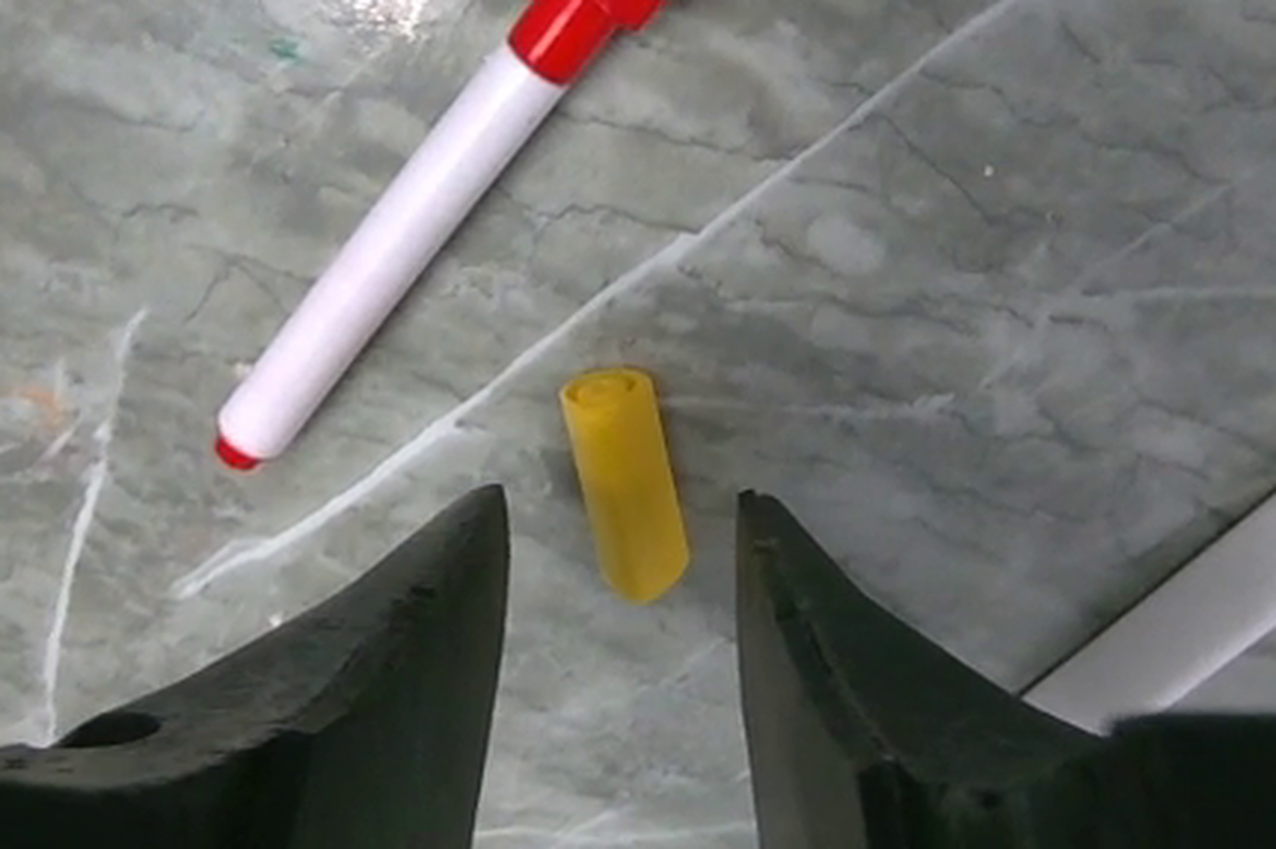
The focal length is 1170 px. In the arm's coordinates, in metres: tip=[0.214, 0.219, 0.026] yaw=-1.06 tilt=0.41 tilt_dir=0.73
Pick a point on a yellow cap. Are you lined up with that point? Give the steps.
Yellow cap: pixel (612, 411)
Going straight down, the gripper lands at: (623, 486)
Gap right in the picture ≈ -0.002 m
Gap up in the picture ≈ 0.011 m
Picture right, in the arm's axes = (cos(yaw), sin(yaw)) = (cos(-1.06), sin(-1.06)) = (0.489, -0.872)
Picture up, in the arm's axes = (-sin(yaw), cos(yaw)) = (0.872, 0.489)
Move = gap right · picture right + gap up · picture up = -0.002 · (0.489, -0.872) + 0.011 · (0.872, 0.489) = (0.009, 0.007) m
Target = tip + move = (0.214, 0.219) + (0.009, 0.007) = (0.223, 0.226) m
Length of the move = √(0.009² + 0.007²) = 0.011 m
Lined up (within 0.02 m)? 0.011 < 0.02, so yes
